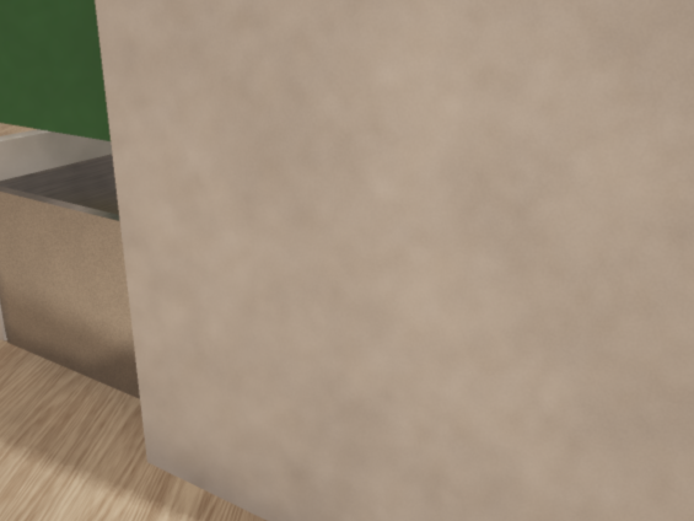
The spot at (366, 189) is at a depth of 26.8 cm.
From the lens, the spot at (243, 172) is about 29.8 cm away.
Of the two, the spot at (179, 258) and the spot at (684, 490), the one nearest the camera is the spot at (684, 490).
